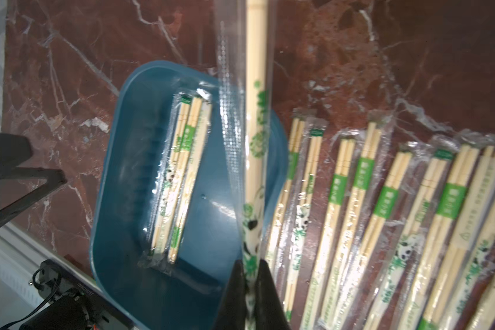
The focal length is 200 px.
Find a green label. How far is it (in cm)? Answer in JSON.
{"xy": [453, 192], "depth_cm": 16.5}
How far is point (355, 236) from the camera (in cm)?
19.3
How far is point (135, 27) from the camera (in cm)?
24.2
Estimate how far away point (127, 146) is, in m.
0.202
